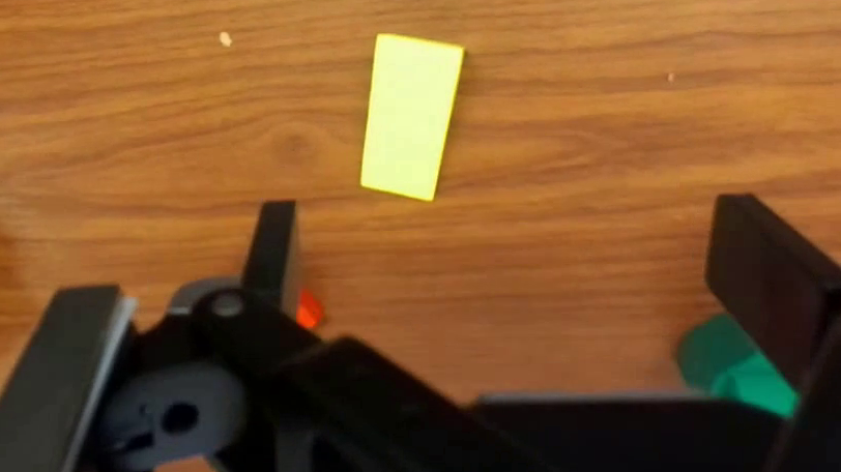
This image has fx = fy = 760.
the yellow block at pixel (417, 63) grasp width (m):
0.032
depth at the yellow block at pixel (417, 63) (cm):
29.8
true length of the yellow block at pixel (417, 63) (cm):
6.3
